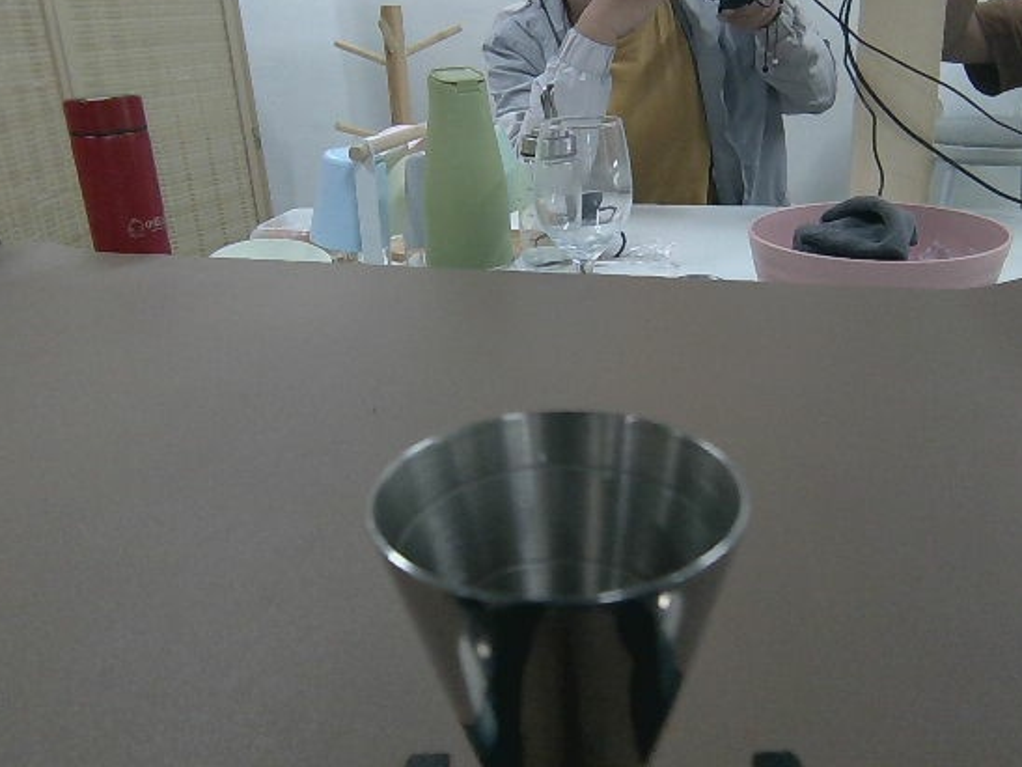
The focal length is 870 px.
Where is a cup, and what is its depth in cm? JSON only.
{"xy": [558, 560], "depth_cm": 13.4}
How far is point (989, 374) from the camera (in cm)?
41.0
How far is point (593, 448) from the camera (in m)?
0.131
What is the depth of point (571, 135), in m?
0.666
